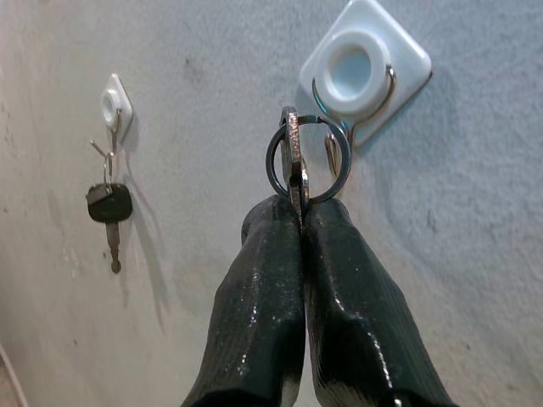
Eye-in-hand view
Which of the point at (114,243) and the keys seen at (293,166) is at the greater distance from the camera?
the point at (114,243)

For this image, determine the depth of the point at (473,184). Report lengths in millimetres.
about 110 millimetres

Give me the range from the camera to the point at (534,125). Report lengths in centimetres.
about 9.7 centimetres

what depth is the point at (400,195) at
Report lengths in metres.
about 0.128 metres

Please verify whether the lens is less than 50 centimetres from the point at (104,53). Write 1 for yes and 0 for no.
1

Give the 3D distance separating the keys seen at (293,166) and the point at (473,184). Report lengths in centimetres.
about 6.1 centimetres

